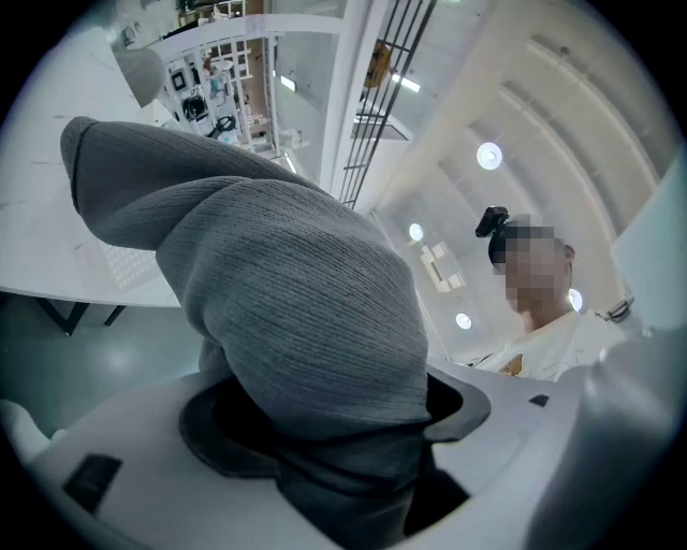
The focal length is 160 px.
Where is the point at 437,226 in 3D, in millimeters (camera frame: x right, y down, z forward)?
(2978, -1578, 4551)

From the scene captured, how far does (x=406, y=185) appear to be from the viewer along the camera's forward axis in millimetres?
4805

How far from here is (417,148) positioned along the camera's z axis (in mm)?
3551

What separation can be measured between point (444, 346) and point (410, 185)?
5779 mm

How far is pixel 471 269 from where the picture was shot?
12.966 feet

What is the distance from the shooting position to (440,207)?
4.287 meters

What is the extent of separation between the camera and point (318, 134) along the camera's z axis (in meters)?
2.475

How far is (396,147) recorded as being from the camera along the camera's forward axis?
11.500 feet

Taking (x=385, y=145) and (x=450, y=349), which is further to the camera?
(x=450, y=349)

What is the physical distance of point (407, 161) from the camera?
4019 millimetres

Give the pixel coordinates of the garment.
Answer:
[301, 313]

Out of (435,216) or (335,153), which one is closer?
(335,153)

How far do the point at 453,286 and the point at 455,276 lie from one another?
317mm

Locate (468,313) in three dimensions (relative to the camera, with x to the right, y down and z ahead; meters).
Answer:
(3.899, 1.141, 4.220)

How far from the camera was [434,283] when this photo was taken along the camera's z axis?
196.66 inches

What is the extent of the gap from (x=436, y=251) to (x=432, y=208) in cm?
137.3

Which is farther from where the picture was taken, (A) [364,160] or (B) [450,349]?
(B) [450,349]

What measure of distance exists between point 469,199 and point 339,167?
140.11 inches
